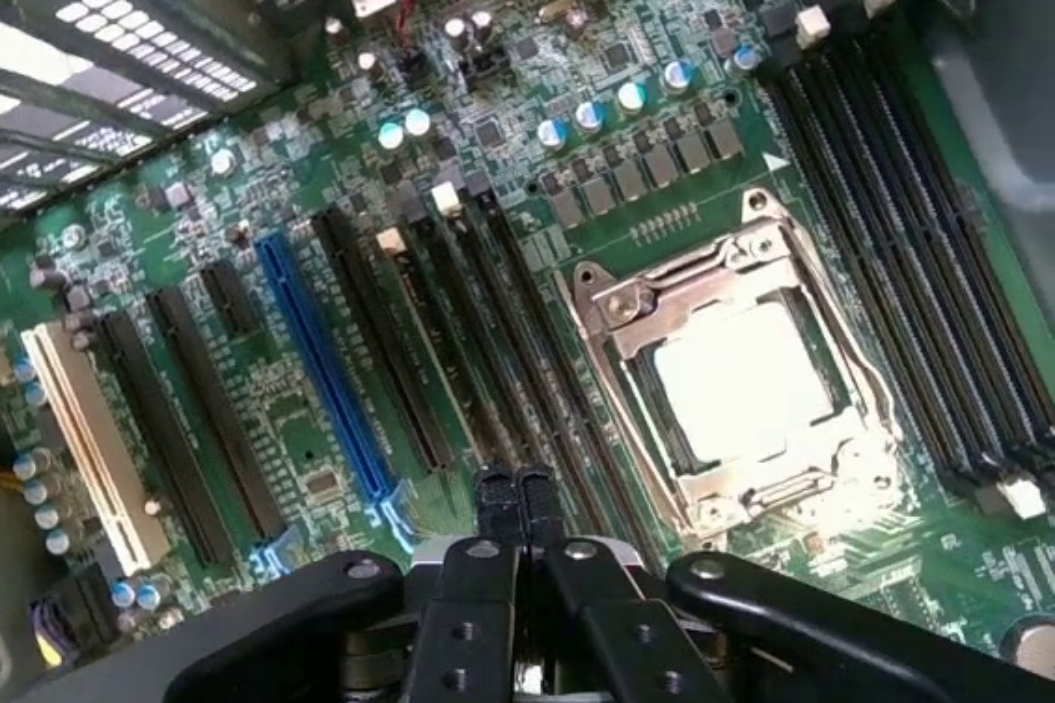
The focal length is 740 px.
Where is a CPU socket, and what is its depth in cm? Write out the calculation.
Pixel: (746, 394)
Edge pixels: (686, 253), (802, 522)
Size in pixels = sqrt((802 - 686)**2 + (522 - 253)**2) = 293 px
True size ~ 9.1 cm
Depth = focal length * true size / size in pixels = 740 * 9.1 / 293 = 23.0 cm
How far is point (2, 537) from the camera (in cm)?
24.0
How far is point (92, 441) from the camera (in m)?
0.235
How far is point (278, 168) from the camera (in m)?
0.242
